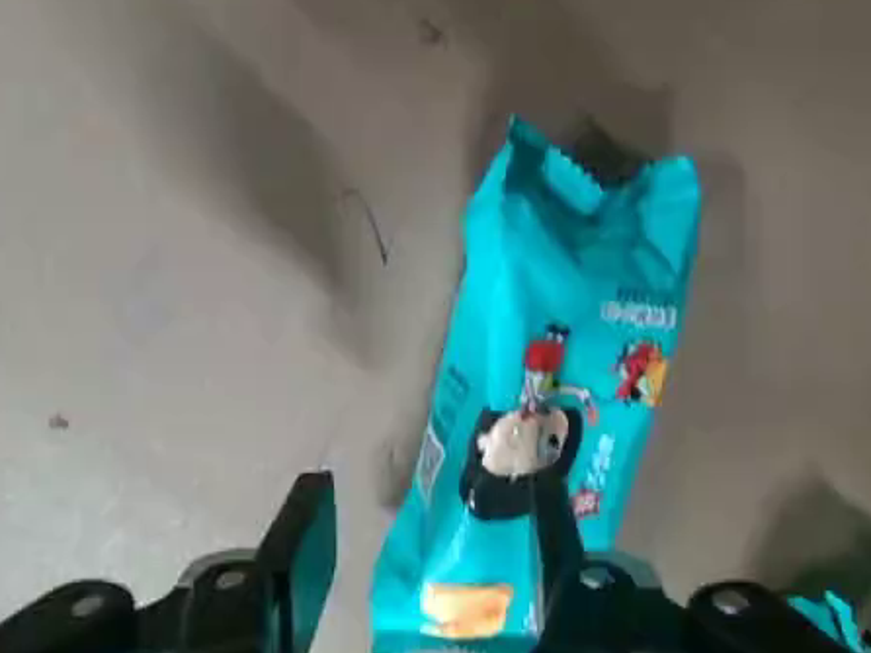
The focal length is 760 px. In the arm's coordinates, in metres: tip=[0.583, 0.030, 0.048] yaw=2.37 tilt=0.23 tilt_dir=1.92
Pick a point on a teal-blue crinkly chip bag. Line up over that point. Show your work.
Teal-blue crinkly chip bag: at (545, 423)
Spot straight below the gripper: (420, 452)
Offset right in the picture: about 0.026 m
Offset up in the picture: about 0.012 m
Picture right, in the arm's axes = (cos(yaw), sin(yaw)) = (cos(2.37), sin(2.37)) = (-0.717, 0.697)
Picture up, in the arm's axes = (-sin(yaw), cos(yaw)) = (-0.697, -0.717)
Move = offset right * picture right + offset up * picture up = 0.026 * (-0.717, 0.697) + 0.012 * (-0.697, -0.717) = (-0.027, 0.010) m
Goal = tip + move = (0.583, 0.030) + (-0.027, 0.010) = (0.556, 0.040) m
Distance to move = sqrt((-0.027)^2 + 0.010^2) = 0.029 m
Lined up before the move (within 0.02 m)? 0.029 >= 0.02, so no
